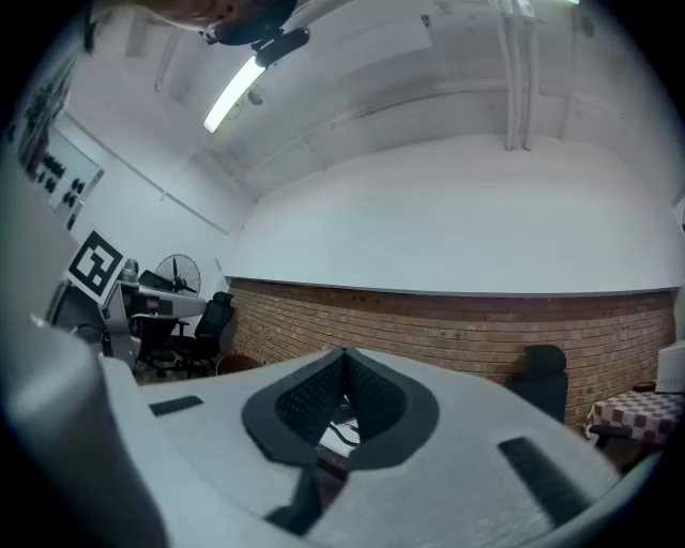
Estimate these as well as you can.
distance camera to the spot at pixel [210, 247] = 2.2 m.
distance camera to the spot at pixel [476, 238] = 0.8 m.
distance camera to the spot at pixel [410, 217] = 1.1 m.
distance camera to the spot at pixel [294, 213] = 1.9 m.
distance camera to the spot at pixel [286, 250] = 1.6 m.
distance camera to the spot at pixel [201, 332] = 1.6 m.
